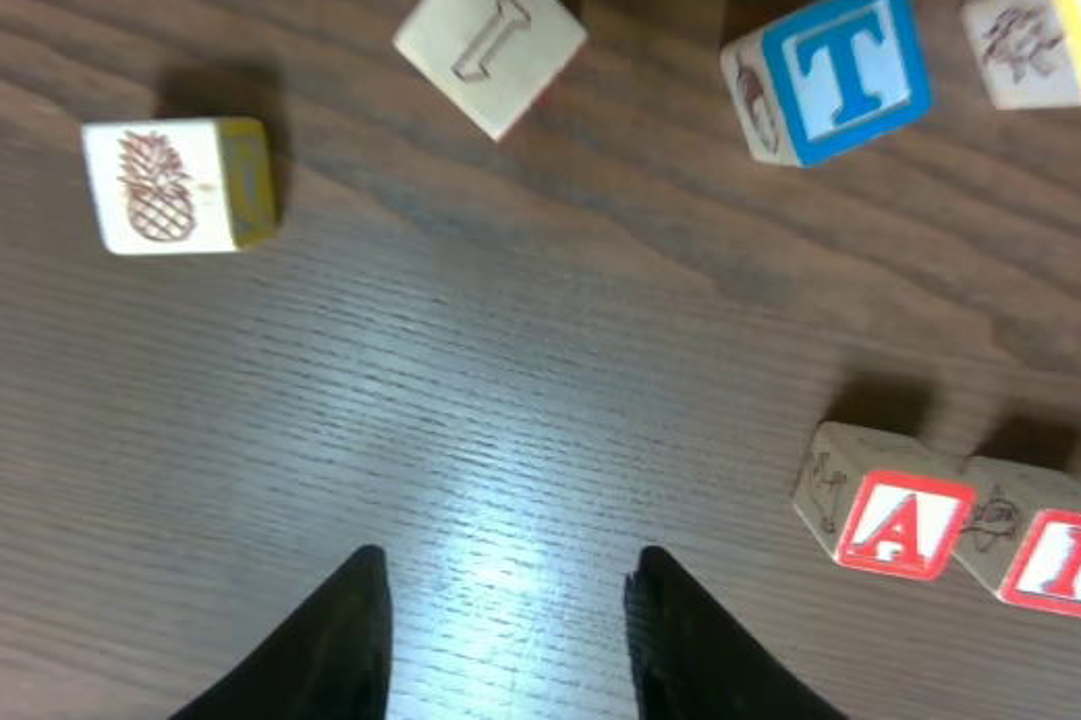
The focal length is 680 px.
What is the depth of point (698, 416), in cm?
19.9
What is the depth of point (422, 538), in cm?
21.4
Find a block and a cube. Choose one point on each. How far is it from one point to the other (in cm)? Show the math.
Block: pixel (490, 36), depth ~ 14.0 cm
Cube: pixel (177, 171), depth ~ 15.0 cm
Offset in the image plane ~ 7.5 cm
Depth offset = 15.0 - 14.0 = 1.0 cm
Straight-line distance = sqrt(offset in the image plane**2 + depth offset**2) = sqrt(7.5**2 + 1.0**2) = 7.6 cm
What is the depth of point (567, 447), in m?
0.203
